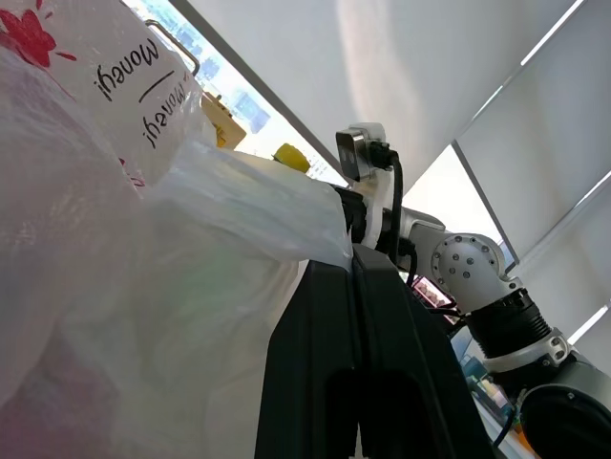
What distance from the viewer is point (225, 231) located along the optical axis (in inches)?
4.21

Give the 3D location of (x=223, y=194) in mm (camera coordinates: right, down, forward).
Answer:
(-25, -11, 110)

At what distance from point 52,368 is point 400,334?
0.12 metres

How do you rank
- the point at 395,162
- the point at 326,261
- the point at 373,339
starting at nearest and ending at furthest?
the point at 373,339
the point at 326,261
the point at 395,162

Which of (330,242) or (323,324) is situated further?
(330,242)

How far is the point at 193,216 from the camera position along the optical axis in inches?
4.41

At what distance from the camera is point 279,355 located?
6.6cm

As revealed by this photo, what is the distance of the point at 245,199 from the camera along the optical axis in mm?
107

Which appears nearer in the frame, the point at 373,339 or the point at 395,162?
the point at 373,339

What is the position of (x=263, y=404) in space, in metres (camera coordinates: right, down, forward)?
(-0.007, 0.028, 0.060)

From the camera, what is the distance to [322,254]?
0.09m

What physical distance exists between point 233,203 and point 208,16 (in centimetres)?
94.7

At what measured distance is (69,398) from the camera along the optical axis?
0.409 ft

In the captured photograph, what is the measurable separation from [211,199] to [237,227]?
0.01 metres

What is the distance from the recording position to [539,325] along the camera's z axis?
1.023 feet

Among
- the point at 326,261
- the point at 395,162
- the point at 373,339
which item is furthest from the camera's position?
the point at 395,162

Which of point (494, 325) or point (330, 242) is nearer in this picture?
point (330, 242)

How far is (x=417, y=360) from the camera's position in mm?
60

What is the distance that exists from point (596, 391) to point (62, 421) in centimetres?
33.8

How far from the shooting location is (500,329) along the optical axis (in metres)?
0.32

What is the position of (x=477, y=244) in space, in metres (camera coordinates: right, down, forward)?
(0.147, 0.011, 0.325)

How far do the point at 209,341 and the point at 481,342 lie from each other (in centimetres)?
29.2
